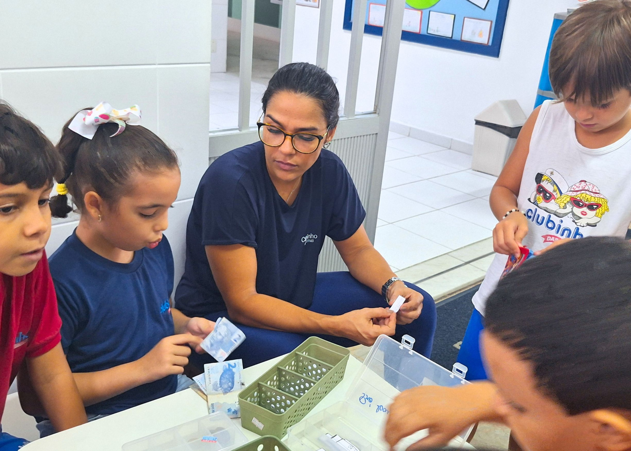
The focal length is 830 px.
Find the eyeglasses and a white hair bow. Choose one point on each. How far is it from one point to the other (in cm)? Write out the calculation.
Eyeglasses: at (296, 138), depth ≈ 169.4 cm
White hair bow: at (103, 117), depth ≈ 149.9 cm
Difference across the image ≈ 34.4 cm
Depth difference = 169.4 − 149.9 = 19.5 cm
Distance = √(difference across the image² + depth difference²) = √(34.4² + 19.5²) = 39.5 cm
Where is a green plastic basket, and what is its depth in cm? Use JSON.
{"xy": [292, 387], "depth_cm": 148.2}
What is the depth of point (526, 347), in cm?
114.6
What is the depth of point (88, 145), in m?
1.506
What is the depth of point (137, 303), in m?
1.554
